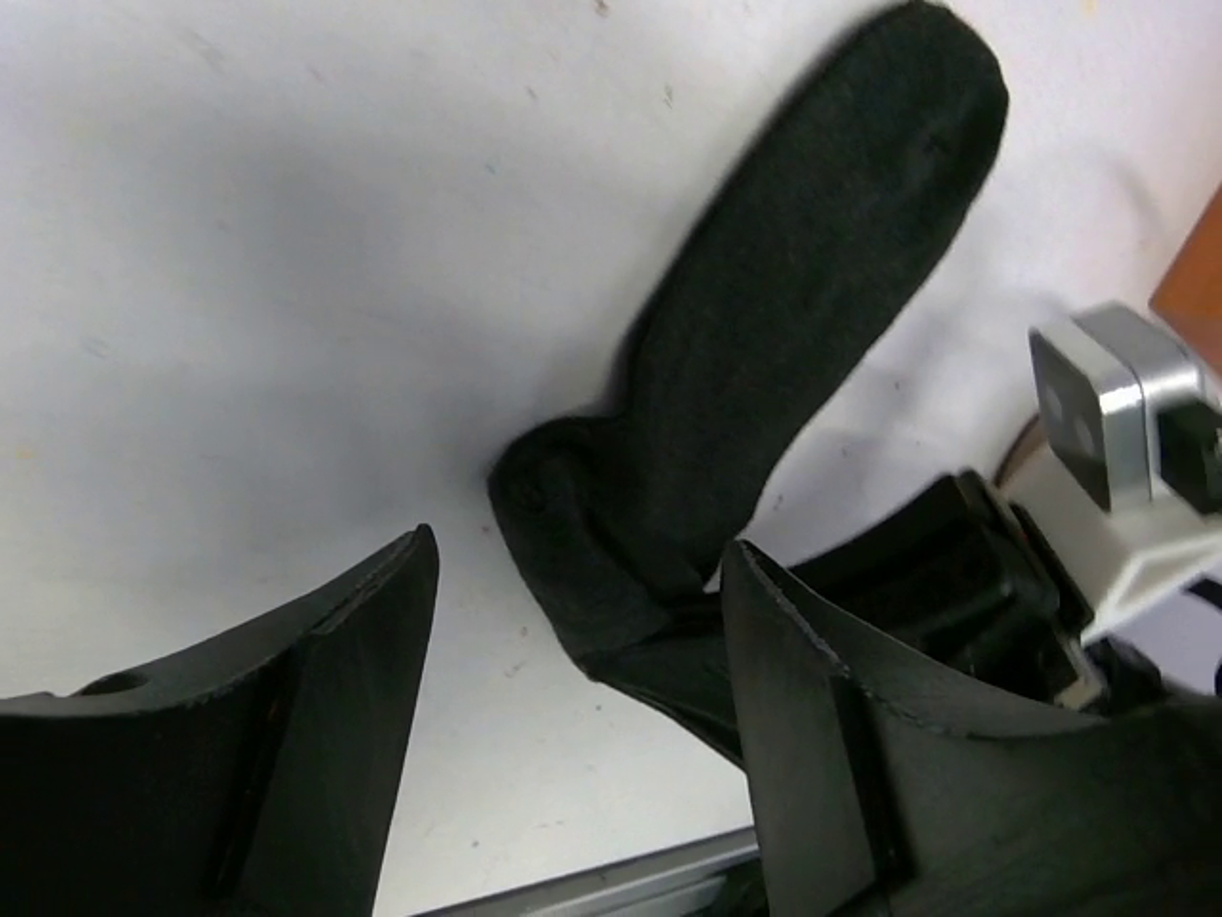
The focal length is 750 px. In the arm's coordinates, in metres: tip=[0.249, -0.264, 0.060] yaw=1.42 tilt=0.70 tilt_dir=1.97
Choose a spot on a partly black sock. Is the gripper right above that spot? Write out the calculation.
Partly black sock: pixel (850, 195)
Spot straight below the gripper: (465, 446)
Offset right in the picture ≈ 0.118 m
Offset up in the picture ≈ 0.049 m
Picture right, in the arm's axes = (cos(yaw), sin(yaw)) = (cos(1.42), sin(1.42)) = (0.150, 0.989)
Picture up, in the arm's axes = (-sin(yaw), cos(yaw)) = (-0.989, 0.150)
Move = offset right · picture right + offset up · picture up = 0.118 · (0.150, 0.989) + 0.049 · (-0.989, 0.150) = (-0.031, 0.124) m
Goal = tip + move = (0.249, -0.264) + (-0.031, 0.124) = (0.218, -0.140) m
Length of the move = √((-0.031)² + 0.124²) = 0.128 m
Lined up (within 0.02 m)? 0.128 ≥ 0.02, so no
